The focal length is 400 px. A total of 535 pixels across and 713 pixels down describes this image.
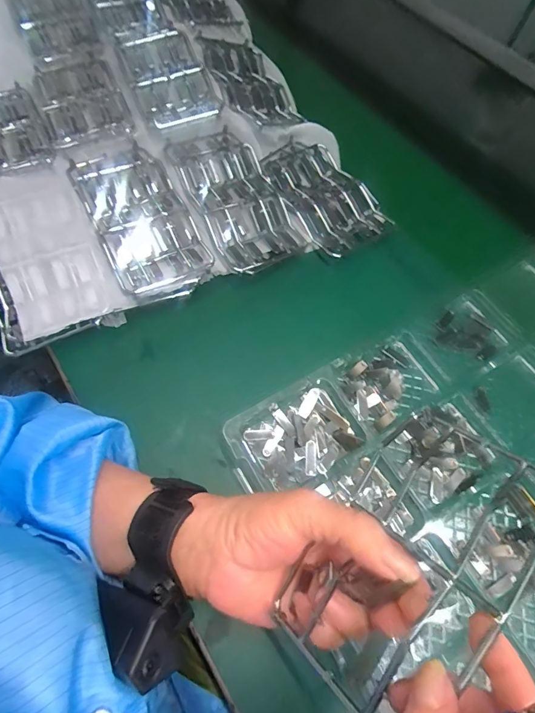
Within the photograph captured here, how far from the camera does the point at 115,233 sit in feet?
1.243

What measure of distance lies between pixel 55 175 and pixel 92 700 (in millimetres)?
455

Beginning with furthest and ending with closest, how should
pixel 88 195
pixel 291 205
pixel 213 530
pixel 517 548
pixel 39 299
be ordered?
pixel 291 205
pixel 88 195
pixel 39 299
pixel 517 548
pixel 213 530

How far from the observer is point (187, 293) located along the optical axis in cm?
38.4

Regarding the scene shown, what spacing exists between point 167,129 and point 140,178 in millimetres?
85

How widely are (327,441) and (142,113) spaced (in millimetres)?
432

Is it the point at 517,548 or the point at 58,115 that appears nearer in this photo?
the point at 517,548

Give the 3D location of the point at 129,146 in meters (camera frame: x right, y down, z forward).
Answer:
(-0.156, -0.239, 0.442)

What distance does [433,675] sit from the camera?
170 millimetres

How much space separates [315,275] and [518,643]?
34.8 cm

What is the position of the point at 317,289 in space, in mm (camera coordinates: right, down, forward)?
(54, -75, 441)

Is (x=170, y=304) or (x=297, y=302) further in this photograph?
(x=297, y=302)

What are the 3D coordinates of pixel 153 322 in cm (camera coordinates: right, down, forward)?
(-11.1, -3.4, 38.3)

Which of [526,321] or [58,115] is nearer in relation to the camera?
[526,321]

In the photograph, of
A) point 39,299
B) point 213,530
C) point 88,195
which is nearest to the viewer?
point 213,530

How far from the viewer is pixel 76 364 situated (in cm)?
36.2

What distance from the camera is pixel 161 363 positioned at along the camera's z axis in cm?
39.4

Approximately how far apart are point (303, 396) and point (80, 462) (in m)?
0.182

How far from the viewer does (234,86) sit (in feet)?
1.652

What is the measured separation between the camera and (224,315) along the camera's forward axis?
1.338 ft

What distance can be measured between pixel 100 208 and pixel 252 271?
0.176 m

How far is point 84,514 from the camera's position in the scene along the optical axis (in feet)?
0.799

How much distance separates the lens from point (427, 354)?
1.265 ft
